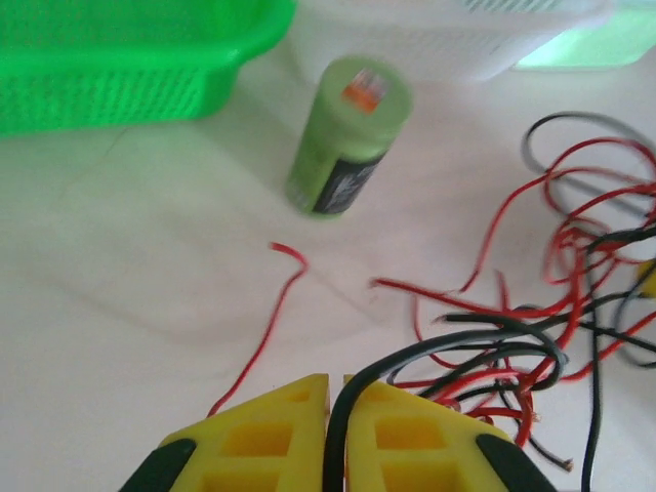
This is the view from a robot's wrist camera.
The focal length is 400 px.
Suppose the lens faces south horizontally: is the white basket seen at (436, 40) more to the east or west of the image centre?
West

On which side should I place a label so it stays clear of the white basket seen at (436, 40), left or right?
Left

